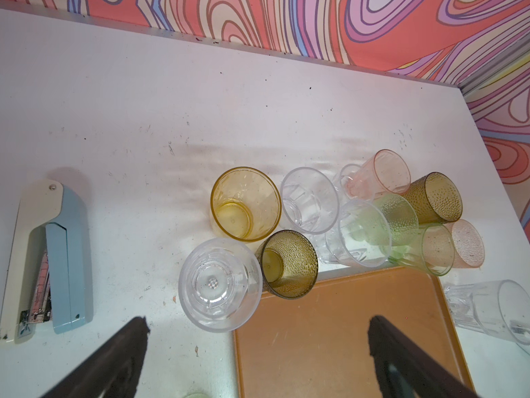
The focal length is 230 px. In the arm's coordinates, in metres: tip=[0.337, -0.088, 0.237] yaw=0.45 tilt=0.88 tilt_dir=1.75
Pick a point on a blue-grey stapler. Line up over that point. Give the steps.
Blue-grey stapler: pixel (47, 293)
Going straight down, the gripper lands at: (202, 309)
Offset right in the image ≈ -0.155 m
Offset up in the image ≈ 0.018 m
Image right, in the arm's axes = (cos(yaw), sin(yaw)) = (cos(0.45), sin(0.45)) = (0.900, 0.435)
Image up, in the arm's axes = (-sin(yaw), cos(yaw)) = (-0.435, 0.900)
Move = offset right · image right + offset up · image up = -0.155 · (0.900, 0.435) + 0.018 · (-0.435, 0.900) = (-0.147, -0.051) m
Target = tip + move = (0.337, -0.088) + (-0.147, -0.051) = (0.190, -0.139) m
Length of the move = √((-0.147)² + (-0.051)²) = 0.156 m
Lined up to begin with (within 0.02 m)? 0.156 ≥ 0.02, so no
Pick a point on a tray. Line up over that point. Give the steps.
Tray: pixel (304, 361)
Going straight down, the gripper lands at: (202, 309)
Offset right in the image ≈ 0.141 m
Offset up in the image ≈ -0.064 m
Image right, in the arm's axes = (cos(yaw), sin(yaw)) = (cos(0.45), sin(0.45)) = (0.900, 0.435)
Image up, in the arm's axes = (-sin(yaw), cos(yaw)) = (-0.435, 0.900)
Move = offset right · image right + offset up · image up = 0.141 · (0.900, 0.435) + (-0.064) · (-0.435, 0.900) = (0.155, 0.004) m
Target = tip + move = (0.337, -0.088) + (0.155, 0.004) = (0.492, -0.084) m
Length of the move = √(0.155² + 0.004²) = 0.155 m
Lined up to begin with (within 0.02 m)? 0.155 ≥ 0.02, so no
